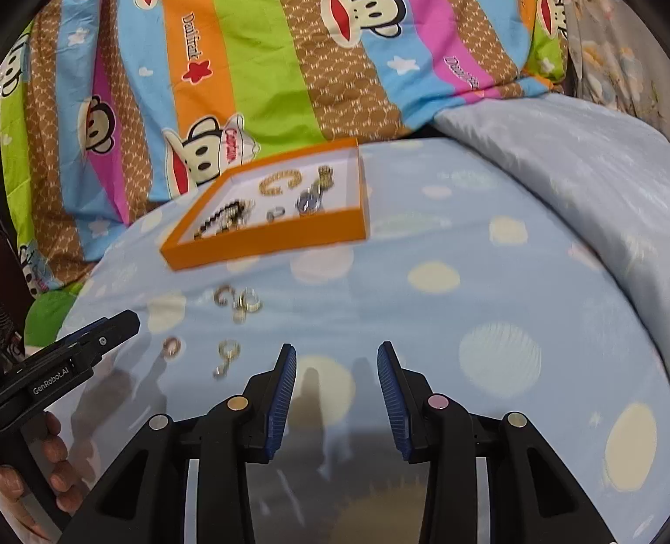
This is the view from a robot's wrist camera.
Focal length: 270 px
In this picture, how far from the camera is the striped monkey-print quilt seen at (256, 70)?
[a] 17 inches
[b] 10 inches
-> a
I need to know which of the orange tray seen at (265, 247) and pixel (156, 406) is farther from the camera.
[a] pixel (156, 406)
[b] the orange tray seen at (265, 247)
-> b
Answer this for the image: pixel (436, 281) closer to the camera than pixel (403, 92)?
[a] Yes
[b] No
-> a
